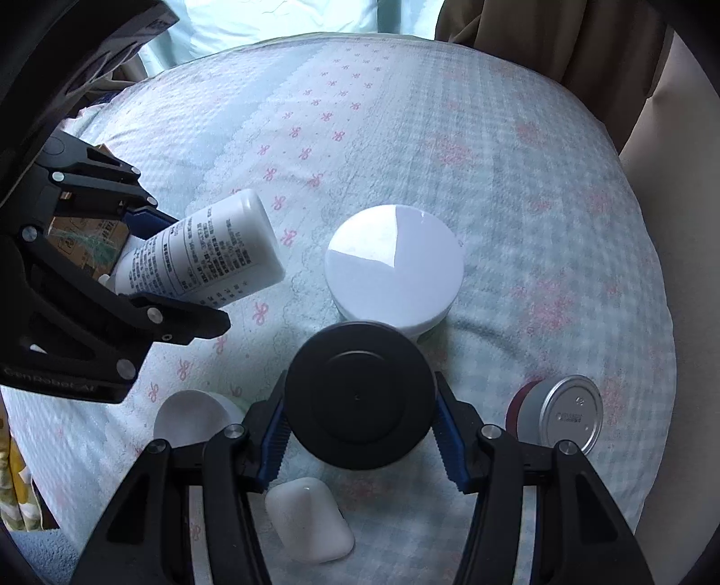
Depth estimate for the surface at x=284, y=166, please. [centimeters] Use a full sentence. As far as I can tell, the surface at x=284, y=166 is 21.6 cm from the camera.
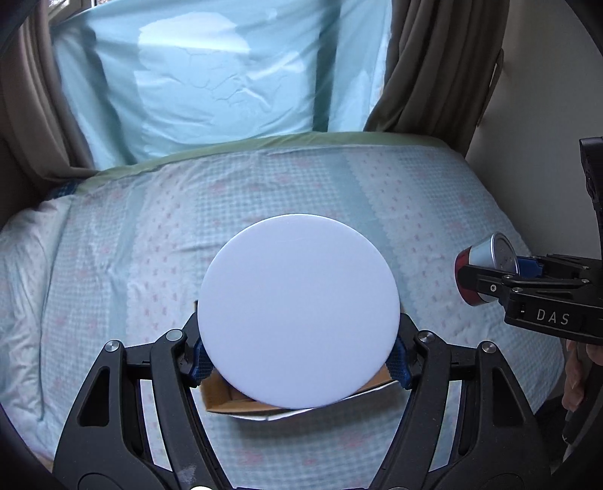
Depth estimate for the surface at x=434, y=381, please. [centimeters] Use a full sentence. As far as I can tell, the surface at x=434, y=381 is 5.2 cm from the camera.
